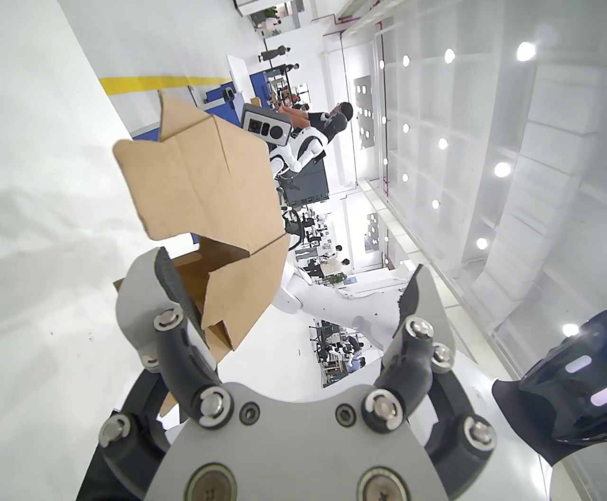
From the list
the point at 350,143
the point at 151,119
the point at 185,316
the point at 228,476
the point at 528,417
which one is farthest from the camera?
the point at 350,143

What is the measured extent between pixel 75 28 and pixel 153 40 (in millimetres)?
934

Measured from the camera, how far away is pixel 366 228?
6.609m

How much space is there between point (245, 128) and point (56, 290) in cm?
33.6

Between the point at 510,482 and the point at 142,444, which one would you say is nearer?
the point at 142,444

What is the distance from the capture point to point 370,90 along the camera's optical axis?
20.369 ft

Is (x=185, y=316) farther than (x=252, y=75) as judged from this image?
No

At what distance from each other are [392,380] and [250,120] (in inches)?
12.50

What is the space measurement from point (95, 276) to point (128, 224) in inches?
5.07

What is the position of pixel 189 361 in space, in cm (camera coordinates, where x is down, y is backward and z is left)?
(3.4, -7.2, 3.4)

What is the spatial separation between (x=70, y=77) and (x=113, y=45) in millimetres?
1693

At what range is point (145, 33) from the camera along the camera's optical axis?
1704 mm

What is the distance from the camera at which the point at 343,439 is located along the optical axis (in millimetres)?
54

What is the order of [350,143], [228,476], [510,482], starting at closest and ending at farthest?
[228,476], [510,482], [350,143]

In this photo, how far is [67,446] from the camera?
0.812 ft

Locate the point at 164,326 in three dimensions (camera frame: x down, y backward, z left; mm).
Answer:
(24, -79, 46)

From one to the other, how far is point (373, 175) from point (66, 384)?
7.625 meters

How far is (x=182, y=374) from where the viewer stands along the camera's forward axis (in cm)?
6.8

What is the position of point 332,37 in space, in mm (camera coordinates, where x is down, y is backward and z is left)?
(-5897, -5785, -992)

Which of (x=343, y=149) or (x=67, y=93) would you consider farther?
(x=343, y=149)

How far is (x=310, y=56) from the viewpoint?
5.923m

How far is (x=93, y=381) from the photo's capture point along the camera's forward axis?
1.002ft

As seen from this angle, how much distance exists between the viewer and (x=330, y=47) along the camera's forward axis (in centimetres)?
587.1
